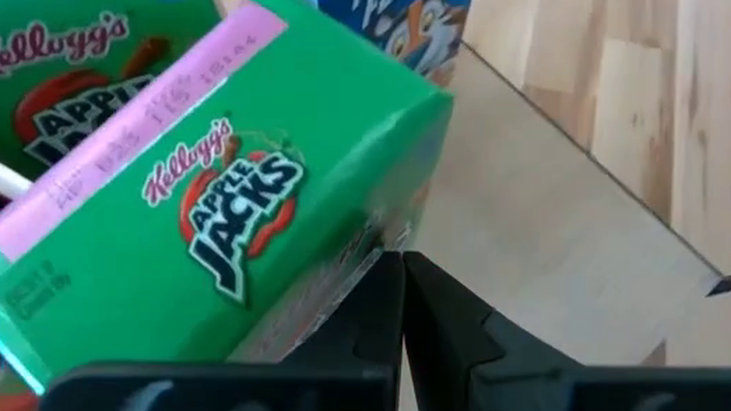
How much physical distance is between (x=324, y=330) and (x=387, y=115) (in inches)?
1.37

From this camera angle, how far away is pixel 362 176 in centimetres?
7.0

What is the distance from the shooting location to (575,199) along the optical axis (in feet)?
0.641

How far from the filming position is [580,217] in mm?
192

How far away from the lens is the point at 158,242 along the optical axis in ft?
0.209

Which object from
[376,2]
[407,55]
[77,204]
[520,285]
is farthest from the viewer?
[520,285]

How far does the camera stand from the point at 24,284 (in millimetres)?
61

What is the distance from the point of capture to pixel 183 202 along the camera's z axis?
66 millimetres

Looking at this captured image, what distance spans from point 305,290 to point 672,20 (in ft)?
1.073

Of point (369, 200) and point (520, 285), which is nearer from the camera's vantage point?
point (369, 200)

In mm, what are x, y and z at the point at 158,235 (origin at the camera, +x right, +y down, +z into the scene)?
(-29, 4, 64)

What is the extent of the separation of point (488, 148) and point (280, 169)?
0.506 feet

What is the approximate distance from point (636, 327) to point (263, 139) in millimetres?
170

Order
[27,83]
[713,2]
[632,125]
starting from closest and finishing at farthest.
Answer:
[27,83], [632,125], [713,2]

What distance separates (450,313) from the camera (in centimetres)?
7.4

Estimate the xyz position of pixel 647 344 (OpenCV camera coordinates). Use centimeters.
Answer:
(10.8, 5.3, 17.3)

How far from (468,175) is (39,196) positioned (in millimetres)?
164

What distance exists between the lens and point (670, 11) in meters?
0.290

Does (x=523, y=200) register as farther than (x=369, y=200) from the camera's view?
Yes

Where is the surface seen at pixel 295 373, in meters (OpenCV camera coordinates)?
(-0.005, 0.013, 0.035)

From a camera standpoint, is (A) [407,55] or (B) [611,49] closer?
(A) [407,55]

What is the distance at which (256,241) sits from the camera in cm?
6.5

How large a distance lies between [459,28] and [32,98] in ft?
0.476
